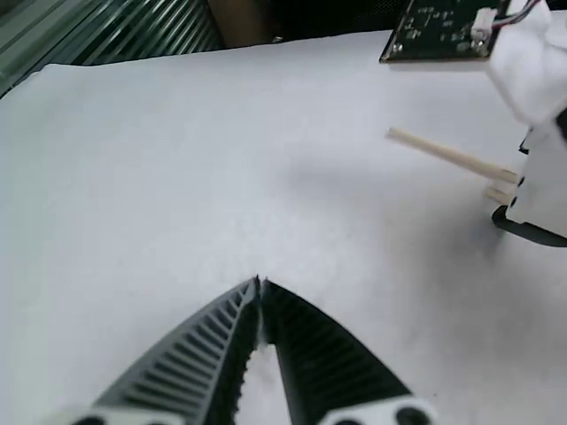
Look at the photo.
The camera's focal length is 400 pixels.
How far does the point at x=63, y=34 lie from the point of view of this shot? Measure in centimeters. About 66.6 centimeters.
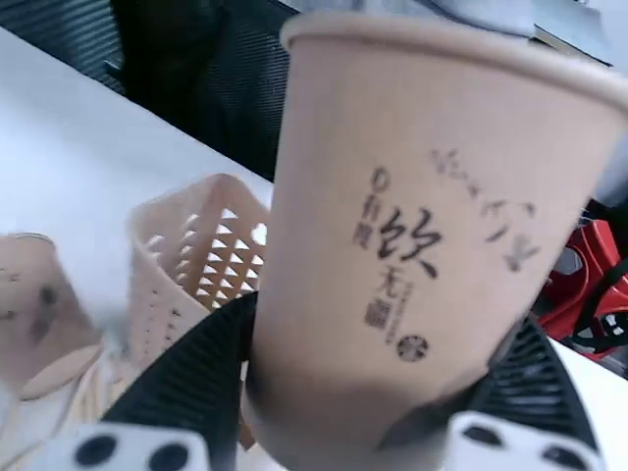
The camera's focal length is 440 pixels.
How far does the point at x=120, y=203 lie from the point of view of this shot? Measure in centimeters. About 40.5 centimeters.
